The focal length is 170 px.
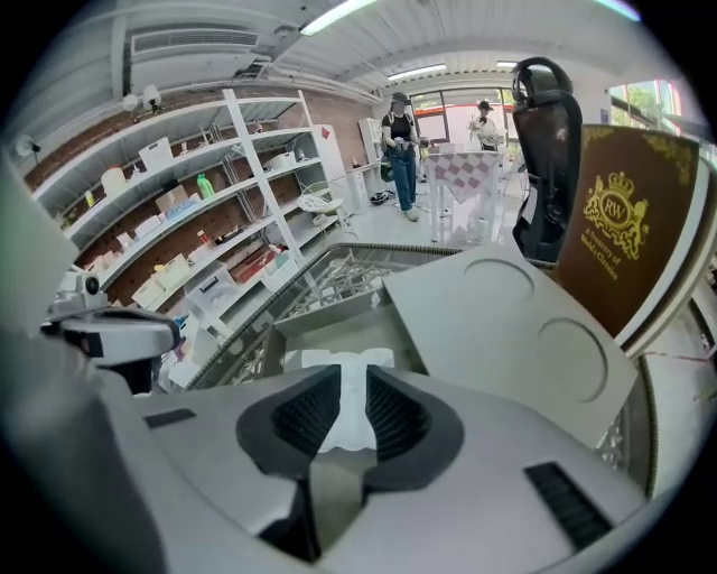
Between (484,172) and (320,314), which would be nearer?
(320,314)

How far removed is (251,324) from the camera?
0.272 metres

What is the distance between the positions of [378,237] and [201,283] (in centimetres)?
181.2

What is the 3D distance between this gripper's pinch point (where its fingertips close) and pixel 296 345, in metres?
0.131

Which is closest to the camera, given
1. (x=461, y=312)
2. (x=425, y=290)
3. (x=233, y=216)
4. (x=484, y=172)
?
(x=461, y=312)

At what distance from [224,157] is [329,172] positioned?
4.441 ft

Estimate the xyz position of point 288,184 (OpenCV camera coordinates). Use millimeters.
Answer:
(-1025, -1468, 2223)

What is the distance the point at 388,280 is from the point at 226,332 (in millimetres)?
1533

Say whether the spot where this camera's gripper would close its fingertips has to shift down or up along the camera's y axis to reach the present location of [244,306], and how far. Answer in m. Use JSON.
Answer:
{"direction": "down", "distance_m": 0.195}

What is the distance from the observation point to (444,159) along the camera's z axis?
101.7 centimetres

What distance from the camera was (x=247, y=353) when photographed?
23.2 cm

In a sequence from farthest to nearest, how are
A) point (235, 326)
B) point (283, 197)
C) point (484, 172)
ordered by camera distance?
point (283, 197) → point (235, 326) → point (484, 172)

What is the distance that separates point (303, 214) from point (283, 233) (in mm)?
990

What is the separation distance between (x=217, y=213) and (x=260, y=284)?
1000 millimetres

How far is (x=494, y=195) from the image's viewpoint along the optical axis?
1.008 m

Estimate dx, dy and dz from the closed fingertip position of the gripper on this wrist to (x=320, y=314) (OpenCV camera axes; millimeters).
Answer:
(-38, -13, 101)

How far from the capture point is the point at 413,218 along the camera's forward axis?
6.749 ft

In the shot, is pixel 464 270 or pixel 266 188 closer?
pixel 464 270

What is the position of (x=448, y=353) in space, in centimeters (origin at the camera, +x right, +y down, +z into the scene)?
(7.1, 5.5, 11.6)

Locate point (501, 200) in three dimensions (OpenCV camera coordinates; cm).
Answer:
(233.7, -133.5, 208.2)

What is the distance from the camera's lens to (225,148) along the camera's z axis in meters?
1.066

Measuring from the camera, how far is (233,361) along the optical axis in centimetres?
22.2

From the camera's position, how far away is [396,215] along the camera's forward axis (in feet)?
7.708

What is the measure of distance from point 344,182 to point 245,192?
146.9 centimetres

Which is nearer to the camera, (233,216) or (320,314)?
(320,314)

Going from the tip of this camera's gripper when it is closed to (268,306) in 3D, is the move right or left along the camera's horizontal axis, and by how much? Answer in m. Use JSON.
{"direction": "left", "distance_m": 0.163}

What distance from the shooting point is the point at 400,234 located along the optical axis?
6.061ft
